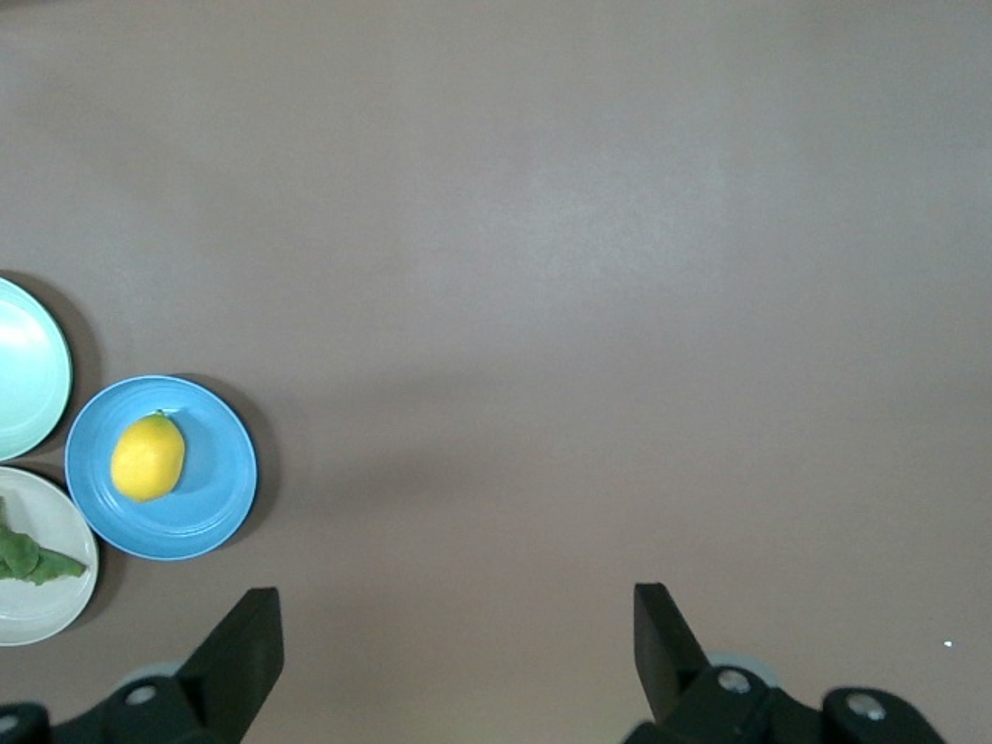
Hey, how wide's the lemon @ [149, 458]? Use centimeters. ~7.8 centimeters
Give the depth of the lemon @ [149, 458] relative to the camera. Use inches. ~22.8 inches
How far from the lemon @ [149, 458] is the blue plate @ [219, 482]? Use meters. ~0.078 meters
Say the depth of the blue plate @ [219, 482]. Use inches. ~25.0 inches
